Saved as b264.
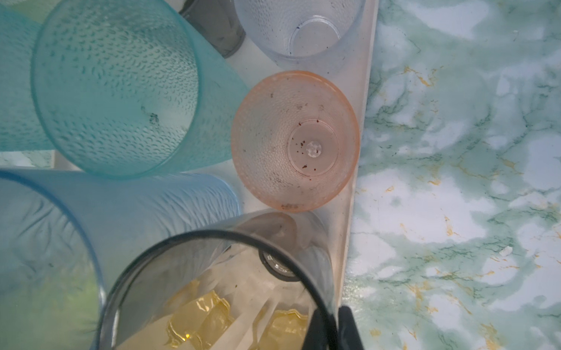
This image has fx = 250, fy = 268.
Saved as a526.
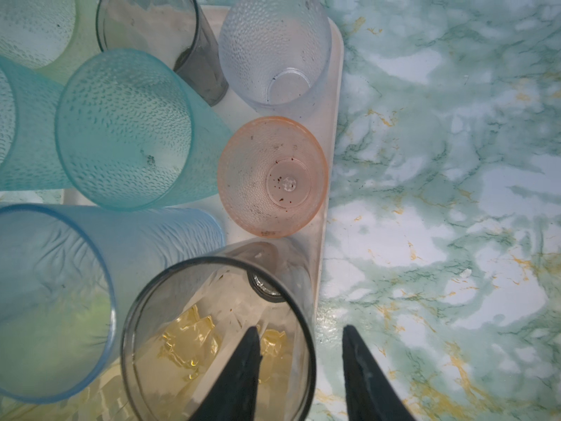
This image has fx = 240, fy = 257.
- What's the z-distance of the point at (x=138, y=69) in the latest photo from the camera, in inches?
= 5.0
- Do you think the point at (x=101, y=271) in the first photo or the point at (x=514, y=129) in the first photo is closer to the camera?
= point at (x=101, y=271) in the first photo
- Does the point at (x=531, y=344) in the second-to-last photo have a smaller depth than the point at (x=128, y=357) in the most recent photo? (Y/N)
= N
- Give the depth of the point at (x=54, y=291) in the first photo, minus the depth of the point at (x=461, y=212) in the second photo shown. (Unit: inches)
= -1.9
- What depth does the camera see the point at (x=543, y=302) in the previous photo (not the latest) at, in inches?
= 6.9
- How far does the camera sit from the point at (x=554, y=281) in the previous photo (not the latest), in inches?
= 6.8
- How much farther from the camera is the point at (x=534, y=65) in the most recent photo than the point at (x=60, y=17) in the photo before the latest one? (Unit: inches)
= 2.4
